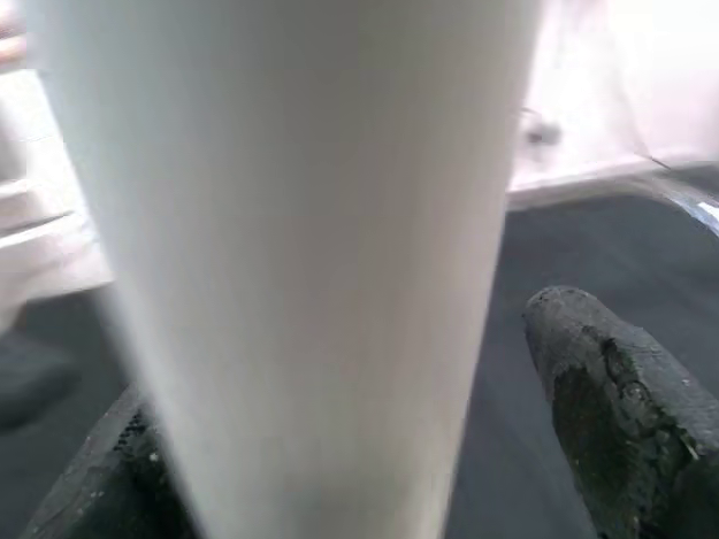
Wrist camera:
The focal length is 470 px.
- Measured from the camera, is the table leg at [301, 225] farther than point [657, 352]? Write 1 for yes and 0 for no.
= 0
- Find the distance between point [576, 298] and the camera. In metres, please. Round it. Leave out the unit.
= 0.09
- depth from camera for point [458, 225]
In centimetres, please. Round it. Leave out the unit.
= 5
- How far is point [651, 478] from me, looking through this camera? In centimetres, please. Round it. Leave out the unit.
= 6
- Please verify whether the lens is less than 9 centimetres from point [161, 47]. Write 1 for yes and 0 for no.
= 1
